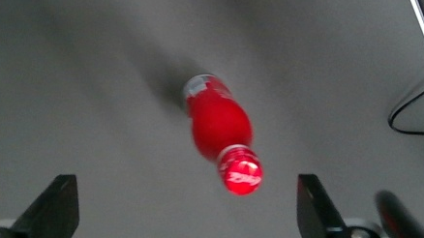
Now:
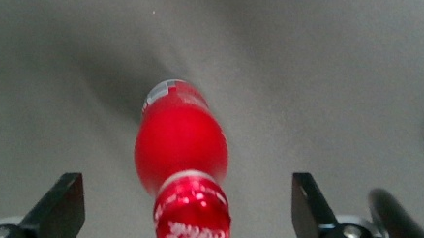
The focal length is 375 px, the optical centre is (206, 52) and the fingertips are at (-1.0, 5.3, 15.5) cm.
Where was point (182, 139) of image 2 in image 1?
[226, 124]
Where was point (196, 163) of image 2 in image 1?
[238, 140]
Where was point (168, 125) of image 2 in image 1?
[217, 115]
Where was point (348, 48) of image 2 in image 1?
[335, 52]
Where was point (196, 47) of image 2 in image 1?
[222, 51]
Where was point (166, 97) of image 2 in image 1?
[206, 91]
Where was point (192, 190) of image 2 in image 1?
[240, 155]
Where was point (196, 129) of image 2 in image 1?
[233, 116]
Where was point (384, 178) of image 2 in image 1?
[356, 147]
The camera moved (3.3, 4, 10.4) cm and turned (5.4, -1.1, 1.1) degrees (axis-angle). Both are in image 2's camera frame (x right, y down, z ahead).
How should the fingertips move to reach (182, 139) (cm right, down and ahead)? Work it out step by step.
Match in image 1: (226, 124)
Lens distortion: small
With the camera's turn undone = (226, 124) rotated by (-5.4, 1.1, -1.1) degrees = (236, 161)
Parallax in x = 236 - 182 = 54 px
Pixels from centre = 236 - 206 = 30 px
Depth = (focal length * move right - pixels from centre * move ahead) / parallax = (375 * 3.3 - 30 * 10.4) / 54 = (1237.5 - 312) / 54 = 925.5 / 54 = 17.1 cm
Right of the camera = (x - centre x) * depth / focal length = (182 - 206) * 17.1 / 375 = -1.1 cm
Down from the camera = (y - centre y) * depth / focal length = (139 - 52) * 17.1 / 375 = 4.0 cm
From the fingertips = (right, down, depth) - fingertips = (-1.1, 4.0, 17.1) - (-1.0, 5.3, 15.5) = (-0.1, -1.3, 1.6) cm
Would closing now pinch that exact spot? no
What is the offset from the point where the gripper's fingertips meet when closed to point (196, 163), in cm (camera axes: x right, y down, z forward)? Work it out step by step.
Match in image 1: (238, 140)
Lens distortion: small
With the camera's turn undone = (238, 140) rotated by (-5.4, 1.1, -1.1) degrees = (248, 178)
Parallax in x = 248 - 196 = 52 px
Pixels from centre = 248 - 206 = 42 px
Depth = (focal length * move right - pixels from centre * move ahead) / parallax = (375 * 3.3 - 42 * 10.4) / 52 = (1237.5 - 436.8) / 52 = 800.7 / 52 = 15.4 cm
Right of the camera = (x - centre x) * depth / focal length = (196 - 206) * 15.4 / 375 = -0.4 cm
Down from the camera = (y - centre y) * depth / focal length = (163 - 52) * 15.4 / 375 = 4.6 cm
From the fingertips = (right, down, depth) - fingertips = (-0.4, 4.6, 15.4) - (-1.0, 5.3, 15.5) = (0.6, -0.7, -0.1) cm
Would closing now pinch that exact spot? yes
